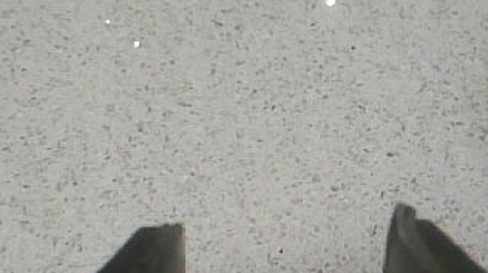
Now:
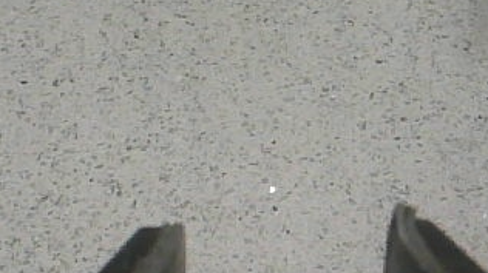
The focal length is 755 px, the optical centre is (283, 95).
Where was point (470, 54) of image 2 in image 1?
[486, 144]
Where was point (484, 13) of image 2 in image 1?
out of view
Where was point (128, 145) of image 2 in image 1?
hidden
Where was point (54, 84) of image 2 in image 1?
[56, 187]
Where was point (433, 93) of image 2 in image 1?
[446, 190]
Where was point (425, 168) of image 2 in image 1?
out of view
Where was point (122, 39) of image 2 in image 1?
[125, 133]
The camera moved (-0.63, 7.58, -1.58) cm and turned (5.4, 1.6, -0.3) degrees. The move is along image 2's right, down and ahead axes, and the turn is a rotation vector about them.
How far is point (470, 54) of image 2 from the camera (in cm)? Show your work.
In image 1: (486, 144)
Lens distortion: small
Without the rotation = (486, 144) rotated by (-5.4, -1.6, 0.3) degrees = (465, 217)
Parallax in y = 217 - 54 = 163 px
Pixels from centre = 217 - 95 = 122 px
Depth = (focal length * move down - pixels from centre * move ahead) / parallax = (755 * 7.58 - 122 * (-1.58)) / 163 = (5722.9 - (-192.76)) / 163 = 5915.66 / 163 = 36.3 cm
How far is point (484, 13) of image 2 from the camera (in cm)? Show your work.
In image 1: out of view, so can't triangulate
Estimated depth ≈ 38.1 cm
